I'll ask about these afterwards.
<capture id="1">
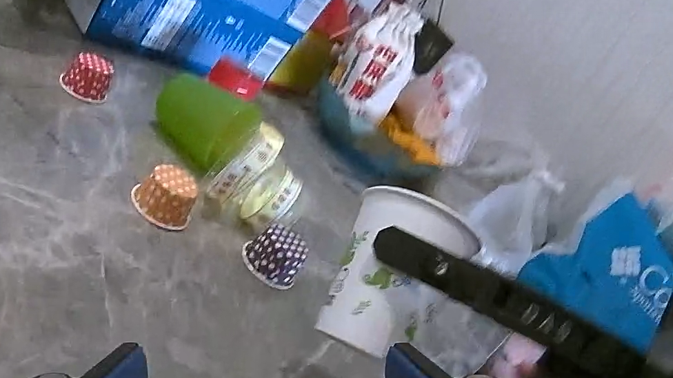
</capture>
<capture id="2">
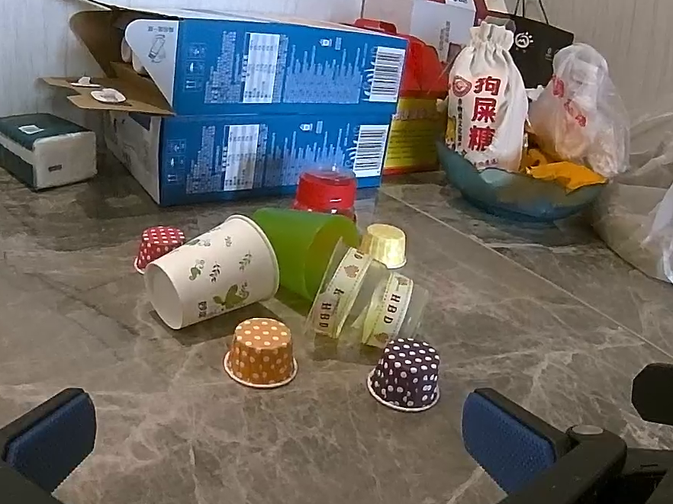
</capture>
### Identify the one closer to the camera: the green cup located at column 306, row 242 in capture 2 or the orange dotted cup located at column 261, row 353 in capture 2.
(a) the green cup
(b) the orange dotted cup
b

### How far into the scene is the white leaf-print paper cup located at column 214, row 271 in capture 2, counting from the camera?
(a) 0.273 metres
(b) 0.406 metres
b

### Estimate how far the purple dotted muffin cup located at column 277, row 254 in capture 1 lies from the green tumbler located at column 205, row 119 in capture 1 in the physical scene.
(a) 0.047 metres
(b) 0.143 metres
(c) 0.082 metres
b

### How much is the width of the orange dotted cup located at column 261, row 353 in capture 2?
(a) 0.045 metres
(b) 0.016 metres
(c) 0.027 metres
a

